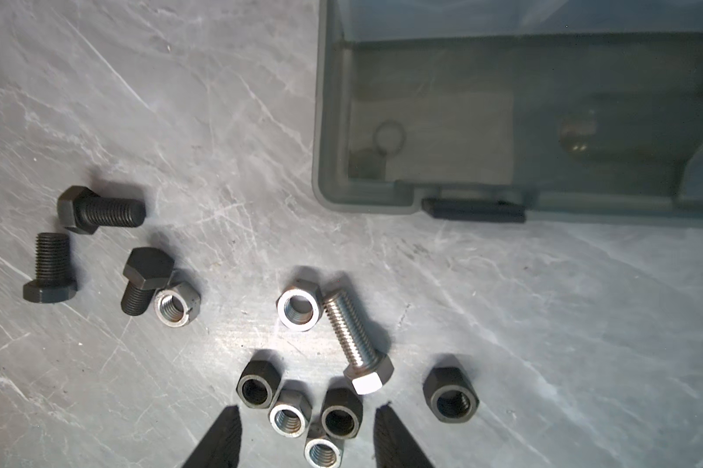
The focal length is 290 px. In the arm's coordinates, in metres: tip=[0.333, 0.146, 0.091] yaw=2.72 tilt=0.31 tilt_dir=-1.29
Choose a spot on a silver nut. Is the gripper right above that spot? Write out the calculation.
Silver nut: pixel (297, 304)
Spot straight below the gripper: (335, 328)
Offset right in the image ~ -0.024 m
Offset up in the image ~ 0.007 m
Image right, in the arm's axes = (cos(yaw), sin(yaw)) = (cos(2.72), sin(2.72)) = (-0.912, 0.409)
Image up, in the arm's axes = (-sin(yaw), cos(yaw)) = (-0.409, -0.912)
Move = offset right * image right + offset up * image up = -0.024 * (-0.912, 0.409) + 0.007 * (-0.409, -0.912) = (0.019, -0.016) m
New position = tip + move = (0.333, 0.146) + (0.019, -0.016) = (0.352, 0.130) m
Distance to move = sqrt(0.019**2 + (-0.016)**2) = 0.025 m
Lined up (within 0.02 m)? 0.025 >= 0.02, so no
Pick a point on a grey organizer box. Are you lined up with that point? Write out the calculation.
Grey organizer box: pixel (495, 110)
Spot straight below the gripper: (335, 328)
Offset right in the image ~ 0.068 m
Offset up in the image ~ 0.102 m
Image right, in the arm's axes = (cos(yaw), sin(yaw)) = (cos(2.72), sin(2.72)) = (-0.912, 0.409)
Image up, in the arm's axes = (-sin(yaw), cos(yaw)) = (-0.409, -0.912)
Move = offset right * image right + offset up * image up = 0.068 * (-0.912, 0.409) + 0.102 * (-0.409, -0.912) = (-0.104, -0.065) m
New position = tip + move = (0.333, 0.146) + (-0.104, -0.065) = (0.229, 0.081) m
Distance to move = sqrt((-0.104)**2 + (-0.065)**2) = 0.123 m
Lined up (within 0.02 m)? 0.123 >= 0.02, so no
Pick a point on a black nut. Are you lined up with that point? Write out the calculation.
Black nut: pixel (452, 398)
Spot straight below the gripper: (335, 328)
Offset right in the image ~ 0.064 m
Offset up in the image ~ -0.036 m
Image right, in the arm's axes = (cos(yaw), sin(yaw)) = (cos(2.72), sin(2.72)) = (-0.912, 0.409)
Image up, in the arm's axes = (-sin(yaw), cos(yaw)) = (-0.409, -0.912)
Move = offset right * image right + offset up * image up = 0.064 * (-0.912, 0.409) + (-0.036) * (-0.409, -0.912) = (-0.044, 0.059) m
New position = tip + move = (0.333, 0.146) + (-0.044, 0.059) = (0.289, 0.205) m
Distance to move = sqrt((-0.044)**2 + 0.059**2) = 0.074 m
Lined up (within 0.02 m)? 0.074 >= 0.02, so no
